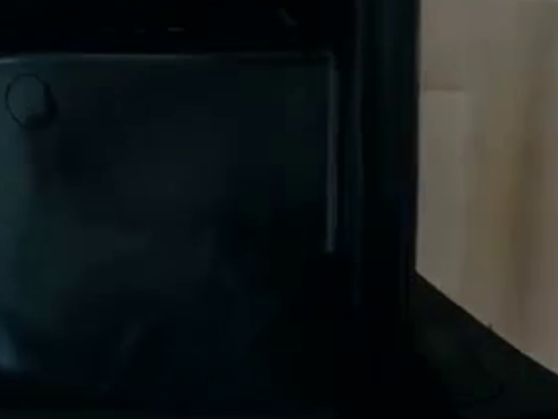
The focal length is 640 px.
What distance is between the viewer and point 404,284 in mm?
84

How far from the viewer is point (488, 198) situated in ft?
0.583

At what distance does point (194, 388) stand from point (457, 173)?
0.100m

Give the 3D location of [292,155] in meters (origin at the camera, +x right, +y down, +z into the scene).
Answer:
(0.004, -0.015, 0.180)

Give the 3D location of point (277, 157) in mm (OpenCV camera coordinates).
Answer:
(0, -15, 181)

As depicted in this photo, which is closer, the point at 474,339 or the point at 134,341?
the point at 474,339

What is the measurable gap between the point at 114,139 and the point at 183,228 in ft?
0.106

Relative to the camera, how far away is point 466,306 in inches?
7.18

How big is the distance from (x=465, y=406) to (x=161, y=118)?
0.139m

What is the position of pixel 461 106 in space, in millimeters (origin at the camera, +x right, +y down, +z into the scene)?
(52, -29, 177)

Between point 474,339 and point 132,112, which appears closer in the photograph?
point 474,339

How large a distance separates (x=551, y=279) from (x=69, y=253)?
0.140 meters

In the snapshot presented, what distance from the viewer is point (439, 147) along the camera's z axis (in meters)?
0.179

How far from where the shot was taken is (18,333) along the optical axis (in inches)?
7.70

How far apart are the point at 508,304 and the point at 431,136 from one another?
5.3 cm

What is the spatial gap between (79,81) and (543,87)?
0.131 metres

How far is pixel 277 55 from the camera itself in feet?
0.573

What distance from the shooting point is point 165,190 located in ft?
0.609

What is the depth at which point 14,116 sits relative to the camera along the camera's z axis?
0.610 ft

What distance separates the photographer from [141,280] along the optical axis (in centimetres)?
19.0

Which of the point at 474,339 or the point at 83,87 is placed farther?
the point at 83,87
